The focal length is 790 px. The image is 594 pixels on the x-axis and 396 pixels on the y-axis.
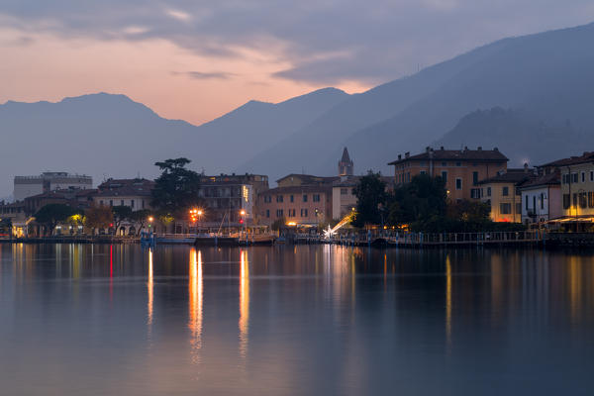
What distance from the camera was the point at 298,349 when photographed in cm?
2047

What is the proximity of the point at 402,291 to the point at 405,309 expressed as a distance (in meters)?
6.94

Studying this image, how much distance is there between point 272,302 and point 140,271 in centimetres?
2392

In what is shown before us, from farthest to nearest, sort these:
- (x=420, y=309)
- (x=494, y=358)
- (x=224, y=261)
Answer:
(x=224, y=261) > (x=420, y=309) > (x=494, y=358)

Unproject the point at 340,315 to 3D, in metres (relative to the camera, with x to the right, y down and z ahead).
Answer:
(1.49, 4.06, 27.33)

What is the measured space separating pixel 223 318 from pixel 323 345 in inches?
254

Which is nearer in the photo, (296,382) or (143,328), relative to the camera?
(296,382)

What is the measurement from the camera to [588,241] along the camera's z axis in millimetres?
74562

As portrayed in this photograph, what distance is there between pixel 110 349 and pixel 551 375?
11.0 meters

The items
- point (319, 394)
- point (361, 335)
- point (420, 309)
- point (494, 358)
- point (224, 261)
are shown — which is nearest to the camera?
point (319, 394)

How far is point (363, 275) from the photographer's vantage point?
46688mm

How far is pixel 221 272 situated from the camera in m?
51.7

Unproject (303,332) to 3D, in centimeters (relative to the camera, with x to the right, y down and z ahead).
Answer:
(19, 399, 2348)

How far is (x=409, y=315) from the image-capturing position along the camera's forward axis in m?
26.8

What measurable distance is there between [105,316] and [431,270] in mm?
25782

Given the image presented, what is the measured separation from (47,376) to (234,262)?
48.2m

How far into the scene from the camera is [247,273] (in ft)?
166

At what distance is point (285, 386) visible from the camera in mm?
16250

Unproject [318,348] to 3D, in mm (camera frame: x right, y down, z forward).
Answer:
(553, 3924, 20516)

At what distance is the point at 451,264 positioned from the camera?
54125 mm

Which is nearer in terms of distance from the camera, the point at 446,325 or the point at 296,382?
the point at 296,382

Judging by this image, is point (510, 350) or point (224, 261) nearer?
point (510, 350)

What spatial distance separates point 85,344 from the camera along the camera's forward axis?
21.8 meters
